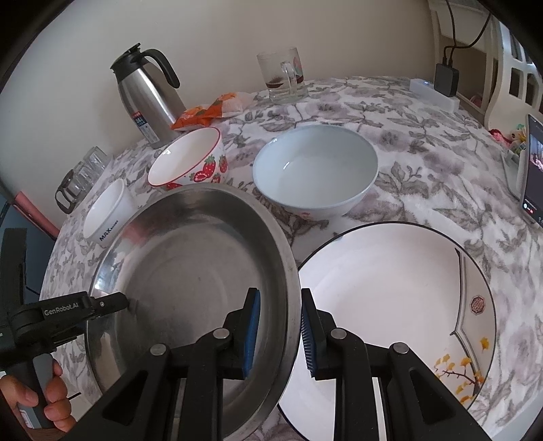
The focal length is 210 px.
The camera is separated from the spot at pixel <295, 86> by 32.7 cm.
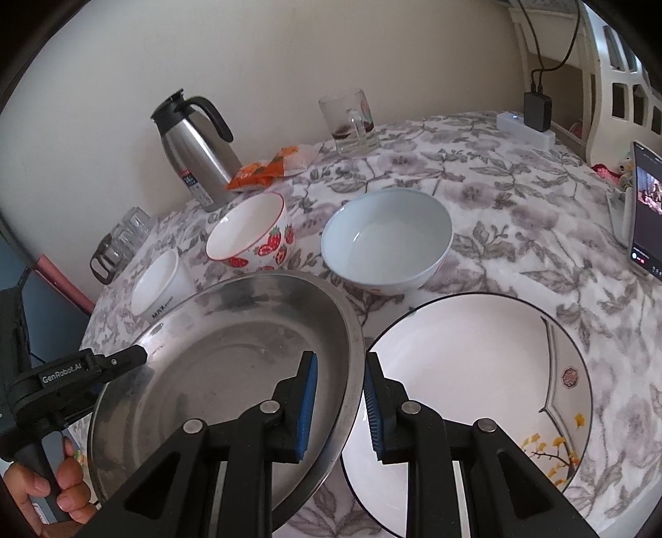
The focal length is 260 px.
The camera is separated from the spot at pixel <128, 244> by 52.5 cm.
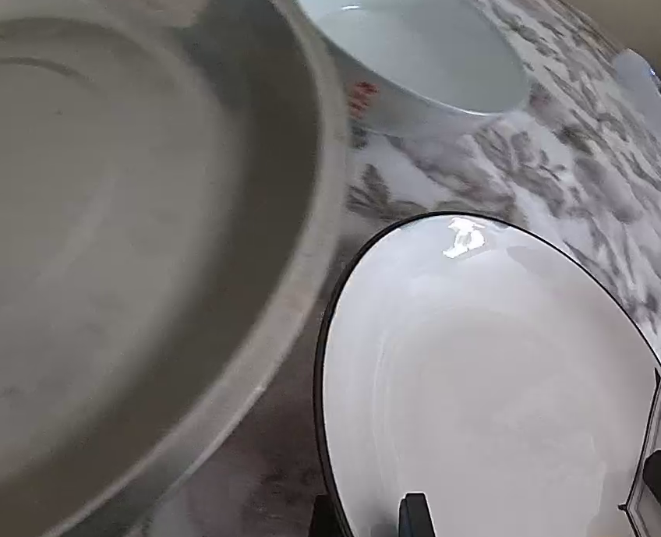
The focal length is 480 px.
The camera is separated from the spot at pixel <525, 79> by 20.0 cm.
